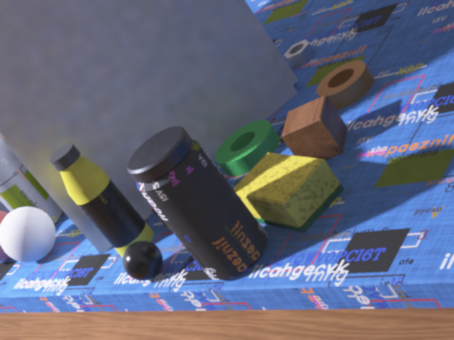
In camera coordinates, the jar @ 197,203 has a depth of 80.6 centimetres.
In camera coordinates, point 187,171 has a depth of 79.6 centimetres.
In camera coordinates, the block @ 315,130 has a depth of 90.1 centimetres.
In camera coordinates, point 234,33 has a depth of 104.3 centimetres.
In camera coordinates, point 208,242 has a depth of 82.3 centimetres.
